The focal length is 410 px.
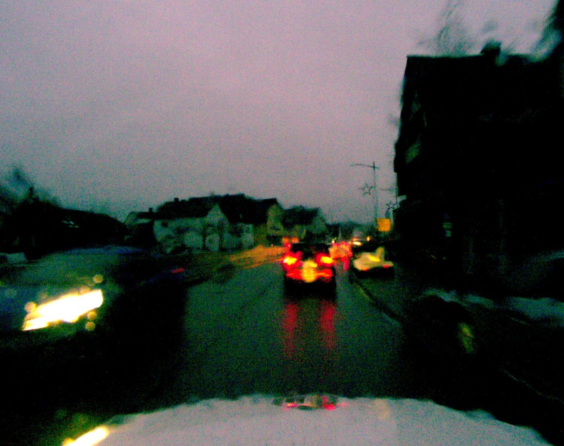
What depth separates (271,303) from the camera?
413 inches

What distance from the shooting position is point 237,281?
16637mm

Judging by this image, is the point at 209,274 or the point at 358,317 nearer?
the point at 358,317

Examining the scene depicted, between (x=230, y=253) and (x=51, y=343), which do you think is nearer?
(x=51, y=343)

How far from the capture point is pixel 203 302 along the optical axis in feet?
33.9

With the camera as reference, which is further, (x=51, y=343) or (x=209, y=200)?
(x=209, y=200)

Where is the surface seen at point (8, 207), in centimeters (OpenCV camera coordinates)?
(-2358, -132, 3615)

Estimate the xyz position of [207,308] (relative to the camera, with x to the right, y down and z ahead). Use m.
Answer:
(-1.77, 2.01, 9.69)

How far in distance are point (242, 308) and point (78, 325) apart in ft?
16.6

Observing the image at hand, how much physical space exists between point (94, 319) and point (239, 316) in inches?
154

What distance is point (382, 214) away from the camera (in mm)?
49038

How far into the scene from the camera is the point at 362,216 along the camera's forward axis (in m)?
49.5

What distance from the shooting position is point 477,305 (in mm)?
4409

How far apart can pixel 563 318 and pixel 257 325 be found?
5471 mm

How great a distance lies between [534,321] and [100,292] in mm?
4919

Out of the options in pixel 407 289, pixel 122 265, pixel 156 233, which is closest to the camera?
pixel 122 265

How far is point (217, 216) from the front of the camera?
74455 mm

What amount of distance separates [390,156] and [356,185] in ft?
141

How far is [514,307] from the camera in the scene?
391cm

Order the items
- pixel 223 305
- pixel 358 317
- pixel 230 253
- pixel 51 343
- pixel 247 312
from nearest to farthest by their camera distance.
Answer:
1. pixel 51 343
2. pixel 358 317
3. pixel 247 312
4. pixel 223 305
5. pixel 230 253

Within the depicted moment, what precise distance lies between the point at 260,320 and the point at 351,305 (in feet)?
8.88

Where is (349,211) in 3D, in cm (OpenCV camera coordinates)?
(839, -136, 4968)

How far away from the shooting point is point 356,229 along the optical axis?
1949 inches
